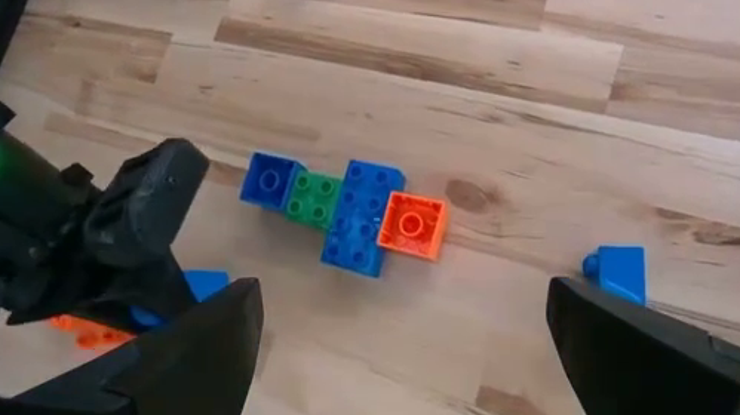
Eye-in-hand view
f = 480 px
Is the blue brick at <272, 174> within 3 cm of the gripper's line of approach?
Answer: no
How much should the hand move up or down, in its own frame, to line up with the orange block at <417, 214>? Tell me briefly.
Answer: You'd move 4.0 cm down.
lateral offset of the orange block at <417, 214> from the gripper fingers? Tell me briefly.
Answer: 1.9 cm right or so.
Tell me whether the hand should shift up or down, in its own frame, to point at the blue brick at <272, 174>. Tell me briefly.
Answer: Move down.
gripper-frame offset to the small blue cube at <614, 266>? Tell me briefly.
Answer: Move 10.8 cm right, 4.7 cm down and 11.0 cm forward.
